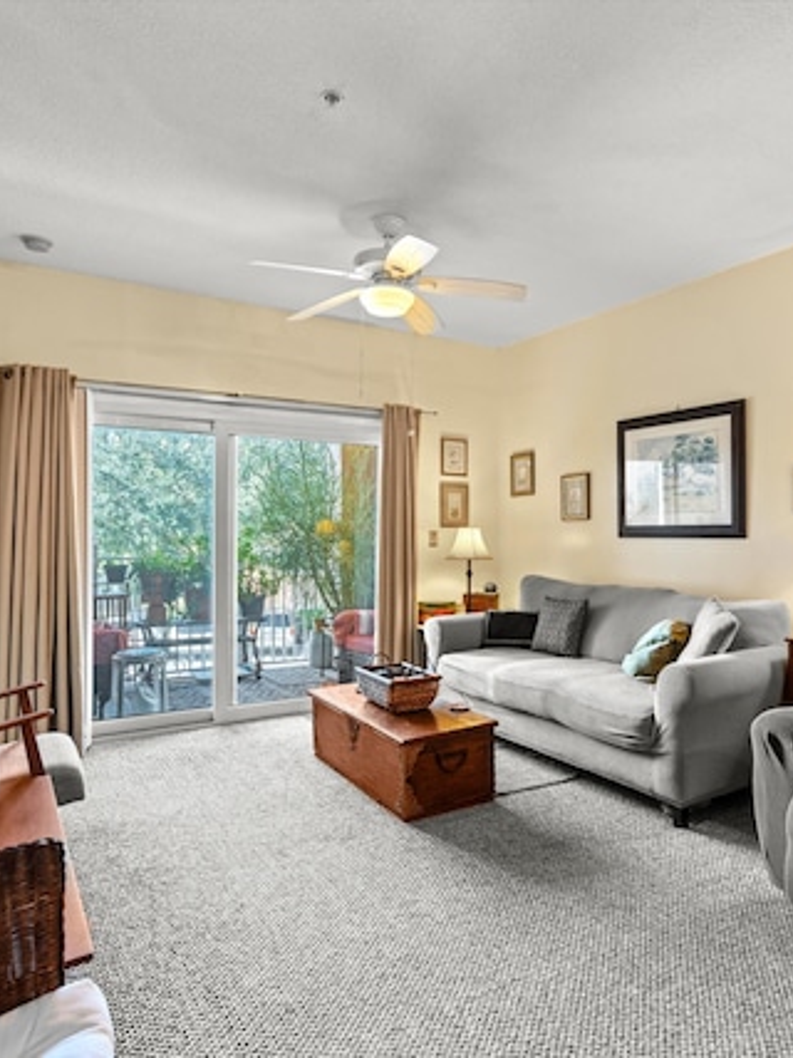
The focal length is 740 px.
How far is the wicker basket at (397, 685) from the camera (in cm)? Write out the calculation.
Edge pixels: (357, 689), (440, 683)
Real size ≈ 38.1 cm
Size in the image = sqrt((440 - 357)^2 + (689 - 683)^2) = 83 px
Distance from the camera = focal length * real size / size in the image = 740 * 38.1 / 83 = 339.7 cm
